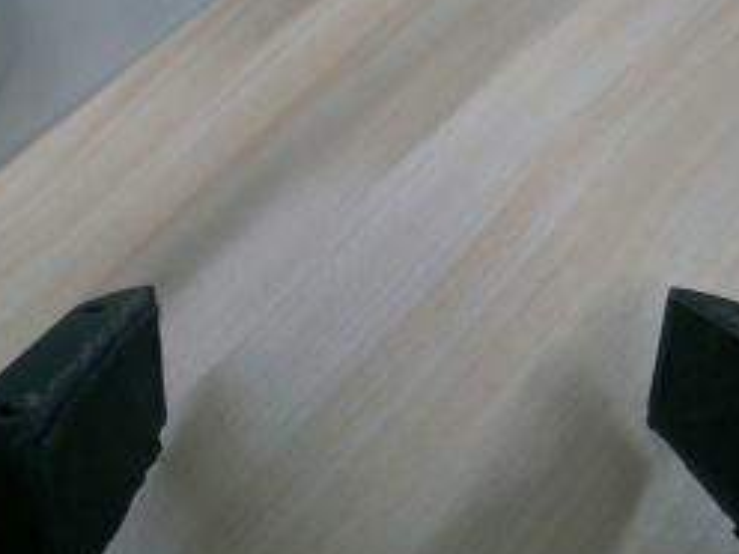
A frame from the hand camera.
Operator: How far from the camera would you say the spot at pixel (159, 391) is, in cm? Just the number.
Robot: 9.3
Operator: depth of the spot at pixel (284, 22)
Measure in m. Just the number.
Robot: 0.145
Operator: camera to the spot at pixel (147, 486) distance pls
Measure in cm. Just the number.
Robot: 10.6
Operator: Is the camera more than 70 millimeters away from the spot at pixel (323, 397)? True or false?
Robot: true
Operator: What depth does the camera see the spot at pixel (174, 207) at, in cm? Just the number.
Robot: 12.6
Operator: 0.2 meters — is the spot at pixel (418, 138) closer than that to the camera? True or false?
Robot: true
